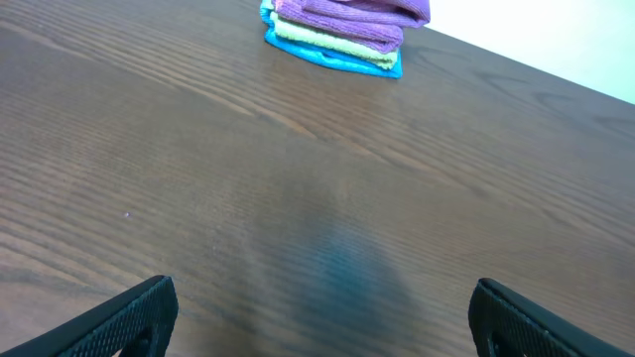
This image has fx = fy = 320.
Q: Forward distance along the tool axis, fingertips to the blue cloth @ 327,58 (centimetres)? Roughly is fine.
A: It's 33 centimetres.
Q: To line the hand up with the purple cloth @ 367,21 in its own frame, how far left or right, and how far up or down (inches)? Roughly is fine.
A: You'd move 2 inches right and 3 inches up.
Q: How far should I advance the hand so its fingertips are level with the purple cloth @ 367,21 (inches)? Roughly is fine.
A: 13 inches.
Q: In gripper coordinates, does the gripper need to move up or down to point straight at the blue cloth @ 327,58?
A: The gripper should go up.
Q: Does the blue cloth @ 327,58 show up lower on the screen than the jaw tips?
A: No.
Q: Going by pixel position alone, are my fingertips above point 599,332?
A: Yes.
